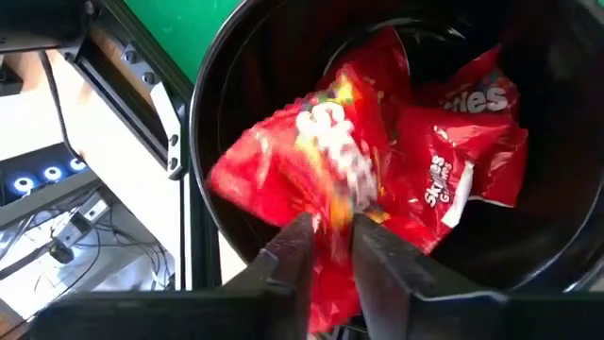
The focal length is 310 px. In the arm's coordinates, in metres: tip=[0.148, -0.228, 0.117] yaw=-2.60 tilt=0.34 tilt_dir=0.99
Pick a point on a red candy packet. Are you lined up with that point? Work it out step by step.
Red candy packet: pixel (282, 161)
Spot straight below the gripper: (333, 226)
Offset right in the picture: about -0.018 m
Offset up in the picture: about 0.022 m
Picture right, in the arm's axes = (cos(yaw), sin(yaw)) = (cos(-2.60), sin(-2.60)) = (-0.857, -0.516)
Picture up, in the arm's axes = (-sin(yaw), cos(yaw)) = (0.516, -0.857)
Move = offset right * picture right + offset up * picture up = -0.018 * (-0.857, -0.516) + 0.022 * (0.516, -0.857) = (0.027, -0.010) m
Goal = tip + move = (0.148, -0.228) + (0.027, -0.010) = (0.175, -0.238) m
Length of the move = sqrt(0.027^2 + (-0.010)^2) = 0.029 m
Lined up (within 0.02 m)? 0.029 >= 0.02, so no
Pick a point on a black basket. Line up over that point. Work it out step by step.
Black basket: pixel (528, 235)
Spot straight below the gripper: (333, 226)
Offset right in the picture: about 0.070 m
Offset up in the picture: about -0.006 m
Picture right, in the arm's axes = (cos(yaw), sin(yaw)) = (cos(-2.60), sin(-2.60)) = (-0.857, -0.516)
Picture up, in the arm's axes = (-sin(yaw), cos(yaw)) = (0.516, -0.857)
Move = offset right * picture right + offset up * picture up = 0.070 * (-0.857, -0.516) + (-0.006) * (0.516, -0.857) = (-0.063, -0.031) m
Goal = tip + move = (0.148, -0.228) + (-0.063, -0.031) = (0.085, -0.259) m
Length of the move = sqrt((-0.063)^2 + (-0.031)^2) = 0.070 m
Lined up before moving (within 0.02 m)? 0.070 >= 0.02, so no
